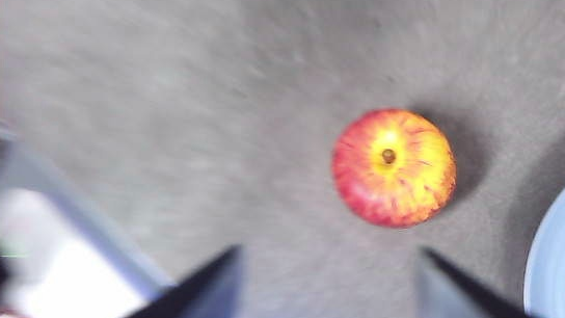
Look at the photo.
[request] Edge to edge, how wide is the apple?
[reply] 7.2 centimeters
